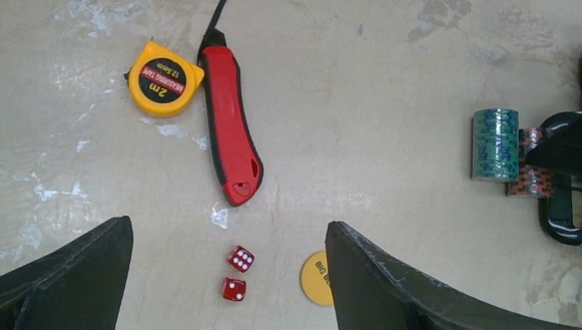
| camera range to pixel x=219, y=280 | 373 mm. |
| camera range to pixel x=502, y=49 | 493 mm. |
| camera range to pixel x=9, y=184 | 331 mm. |
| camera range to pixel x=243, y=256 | 368 mm. |
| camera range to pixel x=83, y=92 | 356 mm. |
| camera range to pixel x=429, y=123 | 454 mm. |
